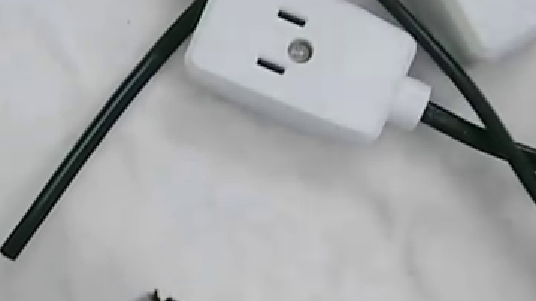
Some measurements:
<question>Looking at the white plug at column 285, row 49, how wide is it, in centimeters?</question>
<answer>2.8 centimeters</answer>
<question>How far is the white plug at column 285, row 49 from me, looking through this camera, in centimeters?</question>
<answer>14.8 centimeters</answer>
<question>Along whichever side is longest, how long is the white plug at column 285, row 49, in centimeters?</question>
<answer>5.3 centimeters</answer>
